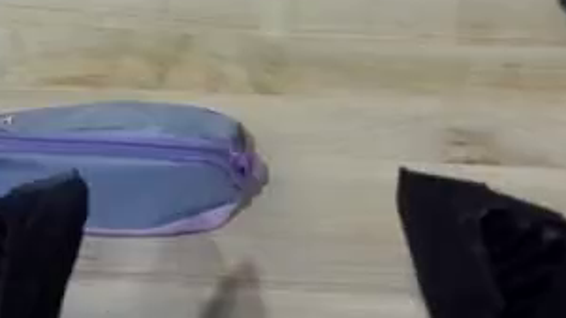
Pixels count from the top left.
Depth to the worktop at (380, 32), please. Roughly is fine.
51 cm.
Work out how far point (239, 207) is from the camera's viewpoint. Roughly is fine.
46 cm.
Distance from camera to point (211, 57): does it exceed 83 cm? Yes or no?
No.
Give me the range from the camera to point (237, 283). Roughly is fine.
45 cm.
